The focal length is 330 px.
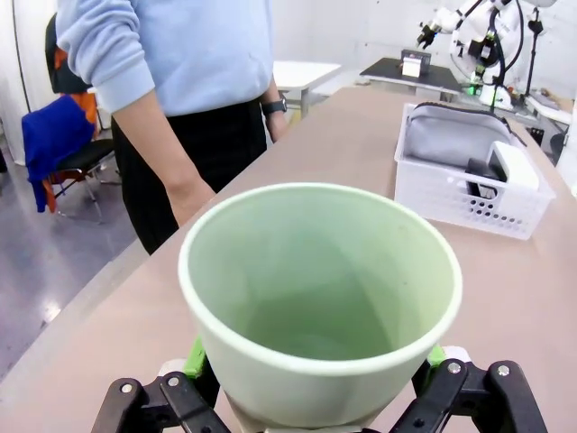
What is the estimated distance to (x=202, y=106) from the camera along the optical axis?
507 mm

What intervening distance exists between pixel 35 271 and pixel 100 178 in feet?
3.269

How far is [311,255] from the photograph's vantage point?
0.470 feet

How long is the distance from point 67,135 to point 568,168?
2.396m

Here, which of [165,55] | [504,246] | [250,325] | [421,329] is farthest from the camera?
[165,55]

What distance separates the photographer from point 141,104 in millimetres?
399

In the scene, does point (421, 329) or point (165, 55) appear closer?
point (421, 329)

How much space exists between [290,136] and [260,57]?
0.163m

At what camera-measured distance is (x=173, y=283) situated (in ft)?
0.999

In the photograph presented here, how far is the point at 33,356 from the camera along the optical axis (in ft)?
3.301

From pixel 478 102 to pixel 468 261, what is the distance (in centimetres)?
171.0

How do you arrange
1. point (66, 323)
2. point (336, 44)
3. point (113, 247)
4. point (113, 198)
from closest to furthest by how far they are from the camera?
point (66, 323)
point (113, 247)
point (113, 198)
point (336, 44)

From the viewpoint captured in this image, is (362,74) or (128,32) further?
(362,74)

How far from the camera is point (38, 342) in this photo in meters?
1.068

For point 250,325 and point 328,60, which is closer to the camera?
point 250,325

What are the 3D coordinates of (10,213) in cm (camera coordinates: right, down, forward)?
(-218.3, -6.4, 188.8)

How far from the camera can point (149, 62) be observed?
0.430m

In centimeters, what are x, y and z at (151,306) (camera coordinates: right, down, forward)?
(-12.9, 7.9, 28.0)

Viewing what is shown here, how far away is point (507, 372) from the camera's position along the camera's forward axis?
0.284ft

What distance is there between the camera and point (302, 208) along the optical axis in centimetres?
13.5

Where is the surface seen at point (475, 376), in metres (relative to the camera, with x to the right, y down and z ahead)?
(0.067, 0.055, 0.094)

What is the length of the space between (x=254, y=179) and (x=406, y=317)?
374 mm

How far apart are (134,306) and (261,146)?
46.8cm
